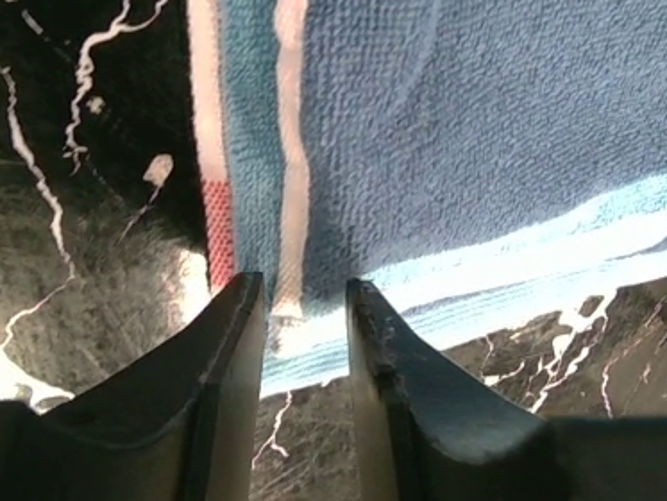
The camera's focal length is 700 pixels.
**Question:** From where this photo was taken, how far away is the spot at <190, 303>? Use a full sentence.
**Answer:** Along the camera's viewing axis, the spot at <190, 303> is 15.7cm out.

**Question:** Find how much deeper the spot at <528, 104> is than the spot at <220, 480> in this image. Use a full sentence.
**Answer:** The distance from the camera to the spot at <528, 104> minus the distance to the spot at <220, 480> comes out to 5.6cm.

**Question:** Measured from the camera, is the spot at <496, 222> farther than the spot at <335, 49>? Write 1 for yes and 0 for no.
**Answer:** 1

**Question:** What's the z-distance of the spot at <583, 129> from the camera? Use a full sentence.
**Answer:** Looking through the camera, the spot at <583, 129> is about 15.5cm away.

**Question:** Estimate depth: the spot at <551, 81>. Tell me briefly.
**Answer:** The spot at <551, 81> lies at roughly 14.3cm from the camera.

